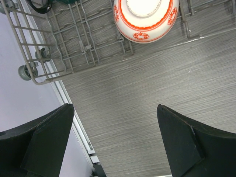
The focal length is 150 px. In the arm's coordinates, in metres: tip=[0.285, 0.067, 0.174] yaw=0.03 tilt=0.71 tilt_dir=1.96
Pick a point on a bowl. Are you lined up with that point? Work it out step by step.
Bowl: at (143, 21)
Spot straight below the gripper: (137, 81)
Error right in the picture ≈ 0.015 m
Error up in the picture ≈ 0.103 m
Picture right, in the arm's axes = (cos(yaw), sin(yaw)) = (cos(0.03), sin(0.03)) = (1.000, 0.030)
Picture up, in the arm's axes = (-sin(yaw), cos(yaw)) = (-0.030, 1.000)
Move = error right × picture right + error up × picture up = 0.015 × (1.000, 0.030) + 0.103 × (-0.030, 1.000) = (0.012, 0.103) m
Goal = tip + move = (0.285, 0.067) + (0.012, 0.103) = (0.297, 0.170) m
Length of the move = √(0.012² + 0.103²) = 0.104 m
Lined up (within 0.02 m)? 0.104 ≥ 0.02, so no
